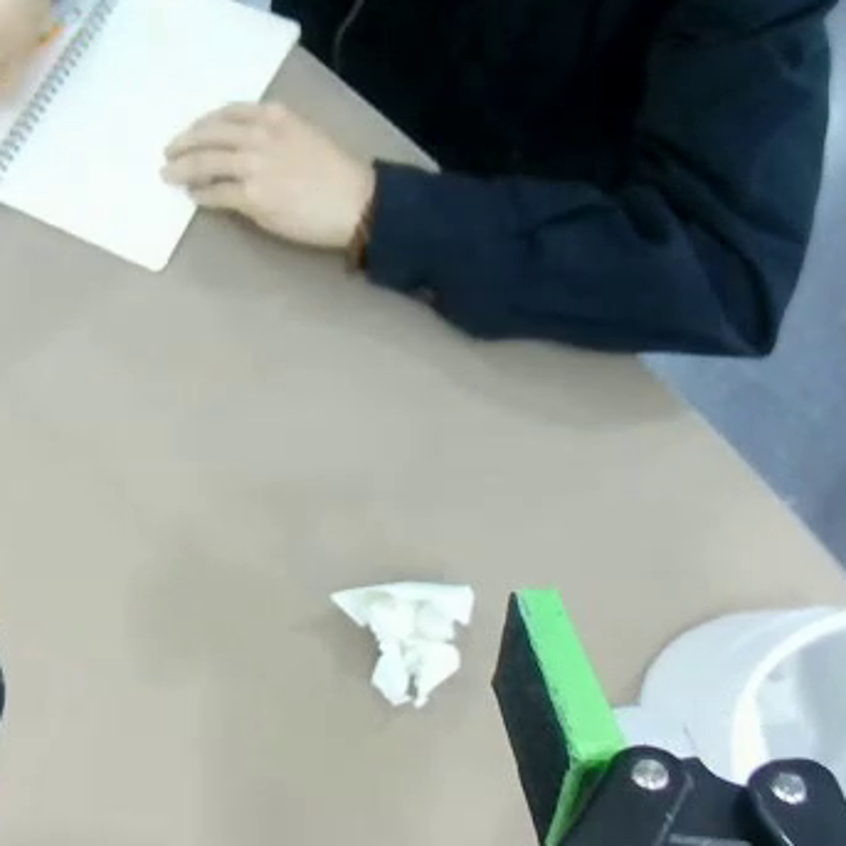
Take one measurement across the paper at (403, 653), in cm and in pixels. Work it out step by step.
Actual size ≈ 7.3 cm
Edges: (403, 583), (403, 704)
Size in the image = 704 − 583 = 121 px
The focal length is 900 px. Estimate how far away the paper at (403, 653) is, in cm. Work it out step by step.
Distance = focal length × actual size / size in the image = 900 × 7.3 / 121 = 54.3 cm
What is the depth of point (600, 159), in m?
0.674
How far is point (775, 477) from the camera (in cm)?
146.6
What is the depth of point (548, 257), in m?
0.495
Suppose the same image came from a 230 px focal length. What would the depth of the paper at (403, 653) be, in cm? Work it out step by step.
Distance = focal length × actual size / size in the image = 230 × 7.3 / 121 = 13.9 cm
